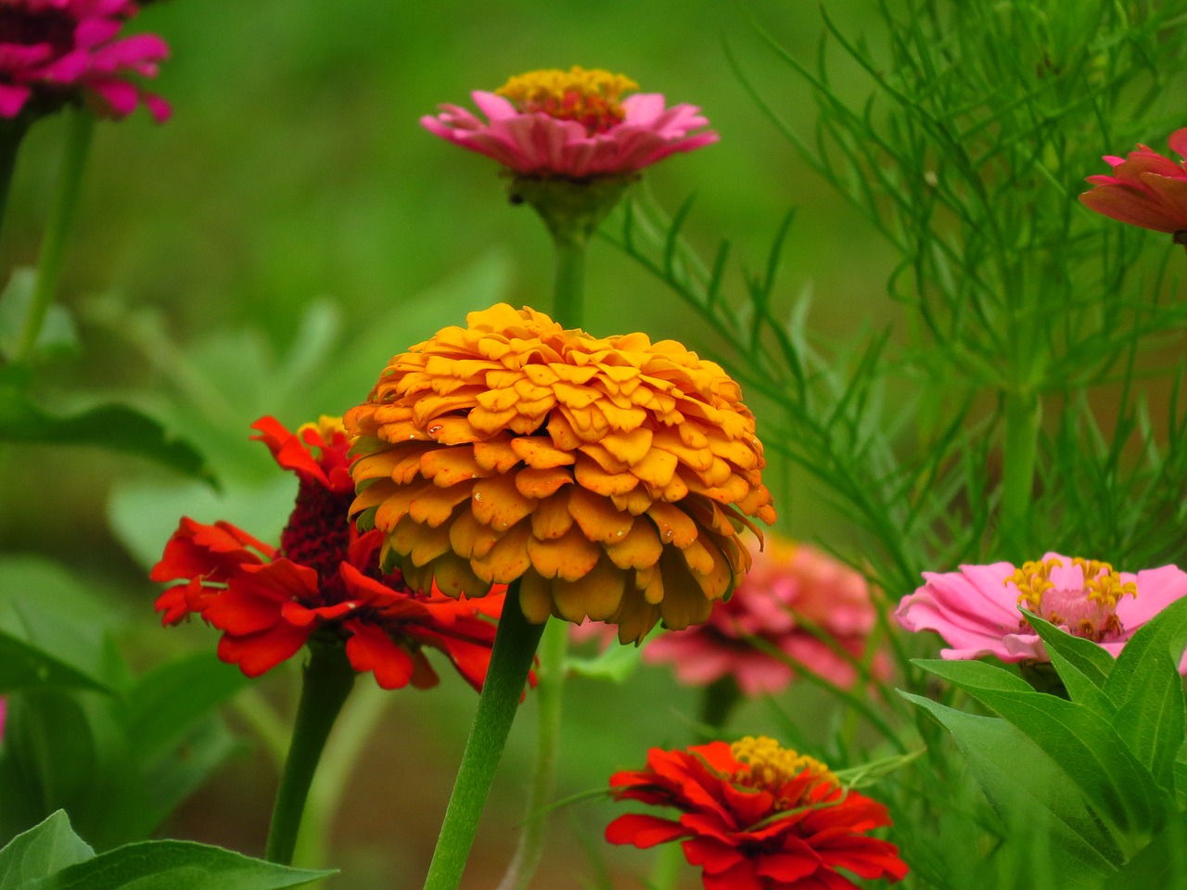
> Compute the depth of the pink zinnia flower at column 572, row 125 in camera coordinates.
Approx. 40.6 centimetres
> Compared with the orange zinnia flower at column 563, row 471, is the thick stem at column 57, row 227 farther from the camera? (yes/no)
Yes
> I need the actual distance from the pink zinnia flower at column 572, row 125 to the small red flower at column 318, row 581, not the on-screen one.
Approx. 10.6 centimetres
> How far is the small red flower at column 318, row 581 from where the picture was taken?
Approx. 37.3 centimetres
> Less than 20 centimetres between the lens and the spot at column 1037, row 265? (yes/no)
No
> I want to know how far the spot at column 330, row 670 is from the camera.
Approx. 37.3 centimetres
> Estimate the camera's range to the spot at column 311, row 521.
Approx. 38.1 centimetres
